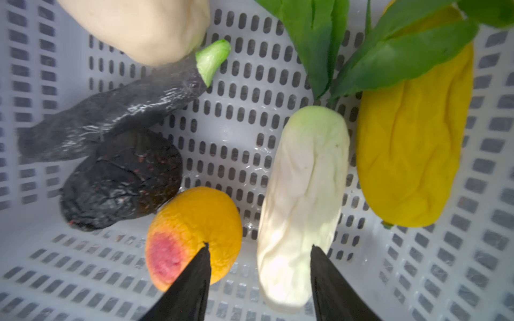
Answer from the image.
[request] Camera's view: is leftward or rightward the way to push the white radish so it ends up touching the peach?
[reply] Leftward
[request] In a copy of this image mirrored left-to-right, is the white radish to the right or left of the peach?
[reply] Left
